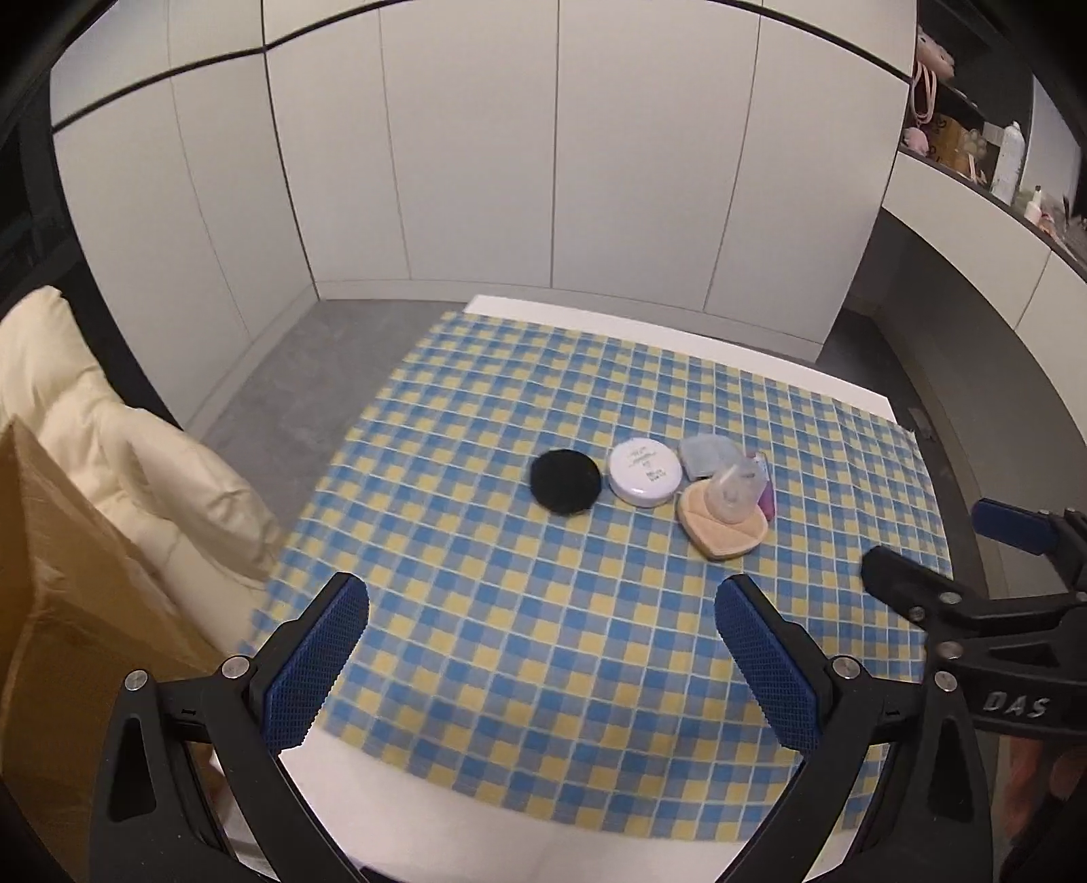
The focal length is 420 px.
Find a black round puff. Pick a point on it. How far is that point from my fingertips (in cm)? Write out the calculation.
Where the fingertips would meet: pixel (539, 568), depth ~ 13.1 cm
Black round puff: pixel (566, 481), depth ~ 30.0 cm
Forward = object depth - fingertip depth = 30.0 - 13.1 = 16.9 cm
Right of the fingertips ~ 1.9 cm
Down from the fingertips ~ -1.9 cm
Straight-line distance = sqrt(forward**2 + right**2 + down**2) = sqrt(16.9**2 + 1.9**2 + (-1.9)**2) = 17.1 cm
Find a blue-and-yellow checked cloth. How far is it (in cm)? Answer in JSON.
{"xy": [517, 612], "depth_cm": 25.0}
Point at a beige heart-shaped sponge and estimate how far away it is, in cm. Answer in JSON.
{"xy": [721, 534], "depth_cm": 26.7}
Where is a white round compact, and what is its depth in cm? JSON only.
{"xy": [644, 471], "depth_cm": 30.0}
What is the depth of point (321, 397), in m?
1.026
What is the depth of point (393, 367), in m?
1.095
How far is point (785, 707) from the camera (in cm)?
6.4
